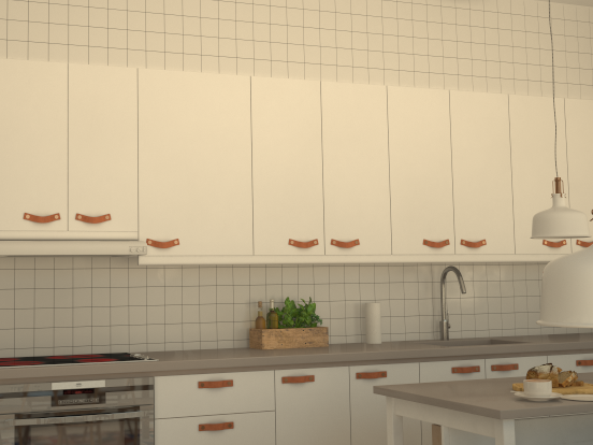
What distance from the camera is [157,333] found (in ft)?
16.0

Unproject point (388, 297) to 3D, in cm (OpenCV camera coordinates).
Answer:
(52, 42, 550)

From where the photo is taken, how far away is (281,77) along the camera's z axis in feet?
16.1

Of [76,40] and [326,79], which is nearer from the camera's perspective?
[76,40]

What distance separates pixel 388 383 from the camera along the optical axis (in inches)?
190

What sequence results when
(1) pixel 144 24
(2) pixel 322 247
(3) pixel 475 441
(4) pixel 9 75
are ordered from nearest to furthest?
(3) pixel 475 441
(4) pixel 9 75
(1) pixel 144 24
(2) pixel 322 247

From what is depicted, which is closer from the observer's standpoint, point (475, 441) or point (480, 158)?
point (475, 441)

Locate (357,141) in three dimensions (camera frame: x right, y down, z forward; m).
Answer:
(0.32, -0.43, 5.08)

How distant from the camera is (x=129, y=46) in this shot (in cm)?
457

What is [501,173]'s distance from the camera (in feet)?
18.0

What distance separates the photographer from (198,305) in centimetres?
499

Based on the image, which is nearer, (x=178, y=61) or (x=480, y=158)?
(x=178, y=61)

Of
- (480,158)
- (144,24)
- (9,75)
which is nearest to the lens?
(9,75)

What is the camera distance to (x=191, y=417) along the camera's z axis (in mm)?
4354

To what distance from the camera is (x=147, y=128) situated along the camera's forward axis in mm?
4573

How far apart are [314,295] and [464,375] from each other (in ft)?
2.95

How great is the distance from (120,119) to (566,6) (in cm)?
287

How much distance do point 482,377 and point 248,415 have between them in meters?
1.33

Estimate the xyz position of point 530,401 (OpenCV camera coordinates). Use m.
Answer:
(0.80, 0.61, 3.38)

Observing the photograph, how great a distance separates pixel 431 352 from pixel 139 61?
206 cm

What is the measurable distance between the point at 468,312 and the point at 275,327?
1349mm

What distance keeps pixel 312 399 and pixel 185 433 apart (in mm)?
656

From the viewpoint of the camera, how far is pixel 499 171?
18.0ft
